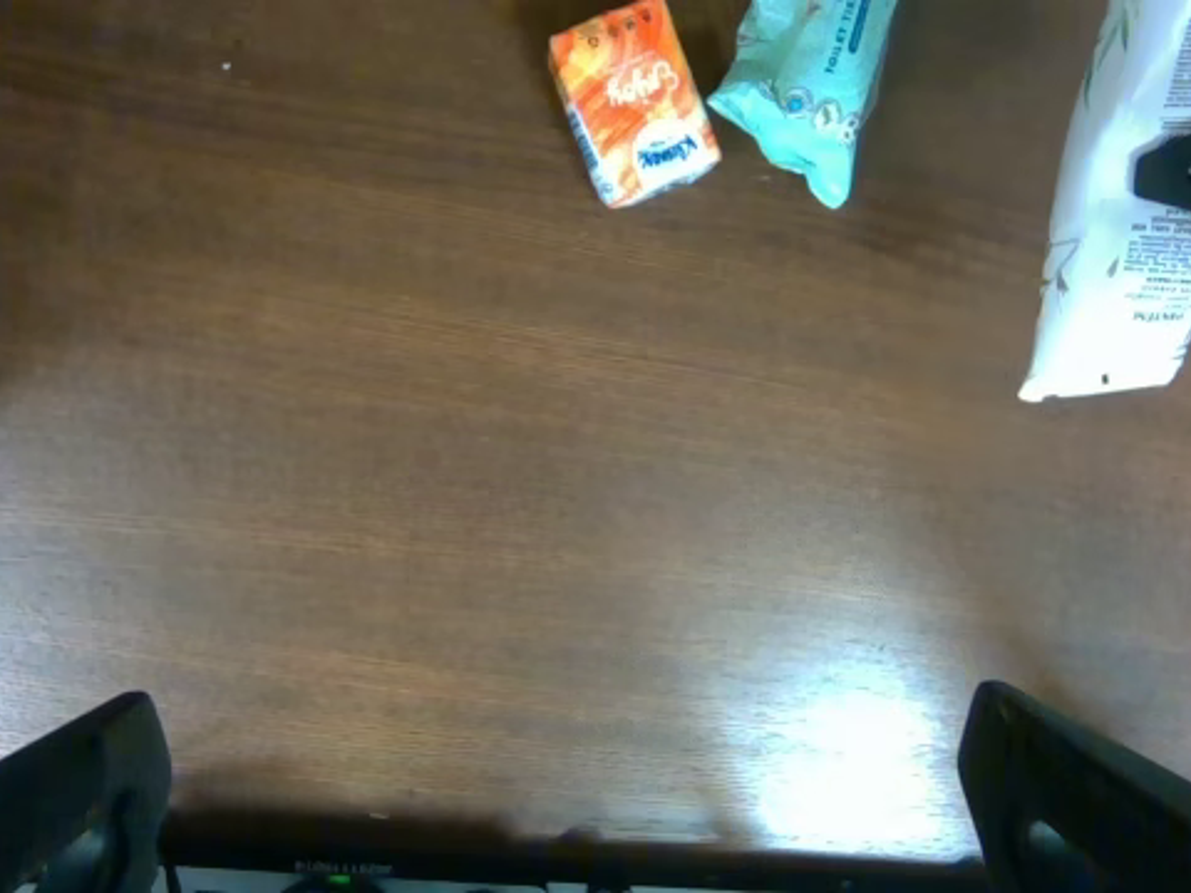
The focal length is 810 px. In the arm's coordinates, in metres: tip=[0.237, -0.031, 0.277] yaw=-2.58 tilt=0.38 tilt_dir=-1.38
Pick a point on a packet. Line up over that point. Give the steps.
Packet: at (797, 95)
Spot straight below the gripper: (478, 457)
Error right in the image ≈ 0.131 m
Error up in the image ≈ 0.157 m
Image right, in the arm's axes = (cos(yaw), sin(yaw)) = (cos(-2.58), sin(-2.58)) = (-0.846, -0.533)
Image up, in the arm's axes = (-sin(yaw), cos(yaw)) = (0.533, -0.846)
Move = error right * image right + error up * image up = 0.131 * (-0.846, -0.533) + 0.157 * (0.533, -0.846) = (-0.027, -0.203) m
New position = tip + move = (0.237, -0.031) + (-0.027, -0.203) = (0.210, -0.234) m
Distance to move = sqrt((-0.027)^2 + (-0.203)^2) = 0.205 m
Lined up before the move (within 0.02 m)? 0.205 >= 0.02, so no
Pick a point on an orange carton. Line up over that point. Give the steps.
Orange carton: at (621, 70)
Spot straight below the gripper: (478, 457)
Error right in the image ≈ 0.058 m
Error up in the image ≈ 0.168 m
Image right, in the arm's axes = (cos(yaw), sin(yaw)) = (cos(-2.58), sin(-2.58)) = (-0.846, -0.533)
Image up, in the arm's axes = (-sin(yaw), cos(yaw)) = (0.533, -0.846)
Move = error right * image right + error up * image up = 0.058 * (-0.846, -0.533) + 0.168 * (0.533, -0.846) = (0.040, -0.173) m
New position = tip + move = (0.237, -0.031) + (0.040, -0.173) = (0.277, -0.204) m
Distance to move = sqrt(0.040^2 + (-0.173)^2) = 0.178 m
Lined up before the move (within 0.02 m)? 0.178 >= 0.02, so no
